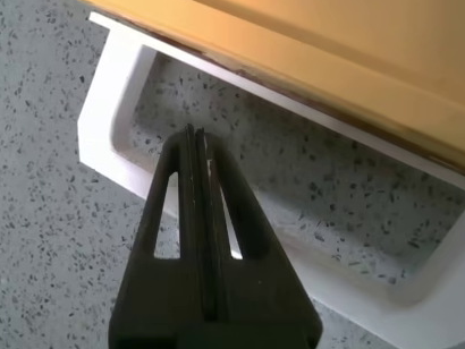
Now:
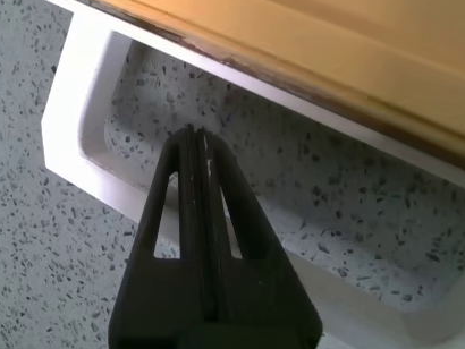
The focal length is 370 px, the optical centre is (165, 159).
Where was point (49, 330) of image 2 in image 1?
[71, 315]
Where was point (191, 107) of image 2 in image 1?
[204, 113]
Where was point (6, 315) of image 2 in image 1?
[31, 302]
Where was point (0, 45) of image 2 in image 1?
[34, 58]
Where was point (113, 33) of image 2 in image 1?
[144, 47]
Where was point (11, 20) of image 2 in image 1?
[45, 36]
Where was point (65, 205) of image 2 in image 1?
[89, 200]
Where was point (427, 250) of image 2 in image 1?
[408, 239]
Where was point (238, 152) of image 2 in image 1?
[245, 153]
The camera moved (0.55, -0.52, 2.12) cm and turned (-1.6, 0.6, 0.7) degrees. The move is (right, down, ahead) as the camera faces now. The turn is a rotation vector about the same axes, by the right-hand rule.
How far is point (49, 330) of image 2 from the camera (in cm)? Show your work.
In image 1: (71, 315)
Lens distortion: small
With the camera's turn undone = (71, 315) rotated by (1.6, -0.6, -0.7) degrees = (70, 305)
Disparity in y = 305 - 330 = -25 px
Pixels from centre = 305 - 159 = 146 px
Depth = (focal length × move down - pixels from centre × move ahead) / disparity = (370 × (-0.52) - 146 × 2.12) / (-25) = (-192.4 - 309.52) / (-25) = -501.92 / (-25) = 20.1 cm
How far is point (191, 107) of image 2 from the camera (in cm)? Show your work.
In image 1: (204, 113)
Lens distortion: small
With the camera's turn undone = (204, 113) rotated by (1.6, -0.6, -0.7) degrees = (200, 102)
Disparity in x = 200 - 191 = 9 px, too small to triangulate
Depth ≈ 14.6 cm
